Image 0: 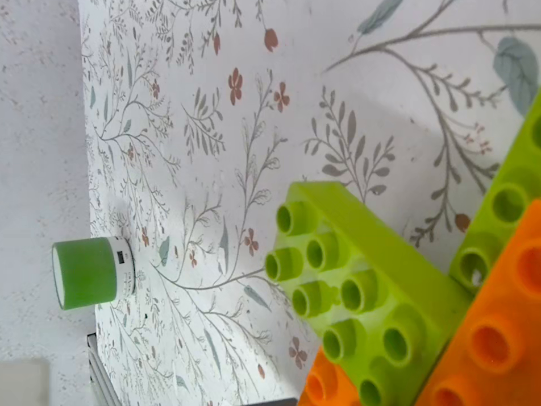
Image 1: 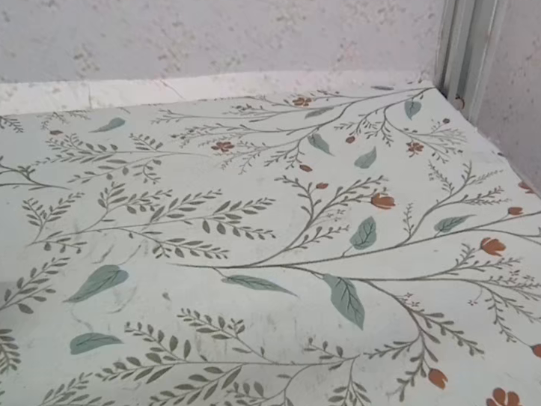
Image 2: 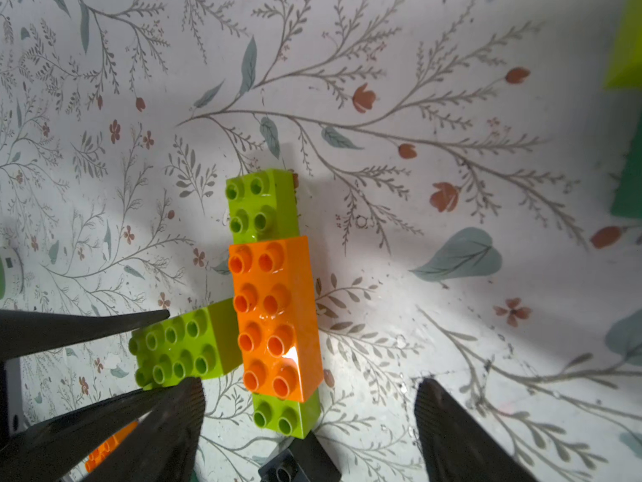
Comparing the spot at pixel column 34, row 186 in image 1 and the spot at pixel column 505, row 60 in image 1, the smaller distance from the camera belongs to the spot at pixel column 34, row 186 in image 1.
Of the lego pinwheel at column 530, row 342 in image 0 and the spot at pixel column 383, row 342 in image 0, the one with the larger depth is the spot at pixel column 383, row 342 in image 0.
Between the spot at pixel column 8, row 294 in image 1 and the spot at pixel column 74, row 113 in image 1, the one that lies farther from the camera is the spot at pixel column 74, row 113 in image 1.
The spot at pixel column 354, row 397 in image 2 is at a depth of 15.2 cm.
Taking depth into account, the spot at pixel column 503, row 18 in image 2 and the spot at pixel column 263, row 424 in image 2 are 19.2 cm apart.
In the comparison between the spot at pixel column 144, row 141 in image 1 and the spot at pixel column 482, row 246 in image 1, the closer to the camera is the spot at pixel column 482, row 246 in image 1.
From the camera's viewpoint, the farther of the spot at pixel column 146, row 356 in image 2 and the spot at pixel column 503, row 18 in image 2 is the spot at pixel column 146, row 356 in image 2.
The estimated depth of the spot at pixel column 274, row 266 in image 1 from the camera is 28.8 cm.
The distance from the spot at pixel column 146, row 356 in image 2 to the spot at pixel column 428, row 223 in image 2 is 15.6 cm.
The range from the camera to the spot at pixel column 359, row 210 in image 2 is 14.0 cm.
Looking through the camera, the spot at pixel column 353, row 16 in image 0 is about 14.3 cm away.
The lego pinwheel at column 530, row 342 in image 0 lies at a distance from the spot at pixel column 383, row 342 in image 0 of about 3.4 cm.
